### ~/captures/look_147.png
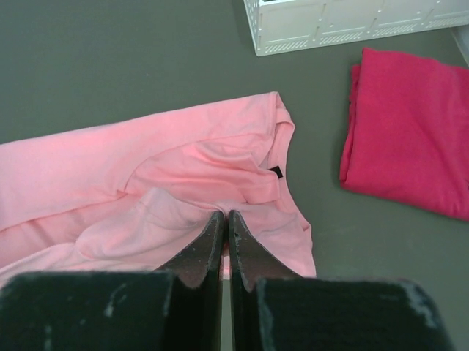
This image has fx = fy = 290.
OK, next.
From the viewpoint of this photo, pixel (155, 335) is 3 cm away.
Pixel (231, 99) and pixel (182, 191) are 14 cm apart.
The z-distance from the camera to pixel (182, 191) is 35 cm.
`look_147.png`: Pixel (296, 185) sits 36 cm from the camera.
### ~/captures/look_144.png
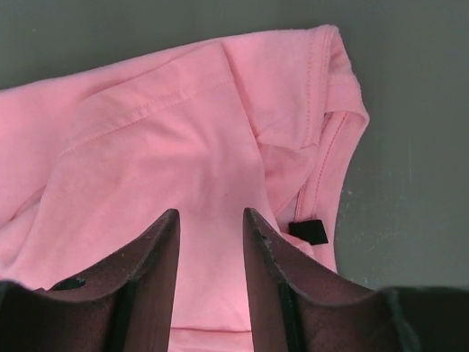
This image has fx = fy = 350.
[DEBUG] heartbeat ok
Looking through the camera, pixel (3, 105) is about 20 cm away.
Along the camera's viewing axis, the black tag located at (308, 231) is 20 cm out.
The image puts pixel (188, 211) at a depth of 20 cm.
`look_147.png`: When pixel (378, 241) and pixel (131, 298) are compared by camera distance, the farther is pixel (378, 241).
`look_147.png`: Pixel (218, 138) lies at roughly 37 cm from the camera.
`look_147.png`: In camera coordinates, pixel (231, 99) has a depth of 39 cm.
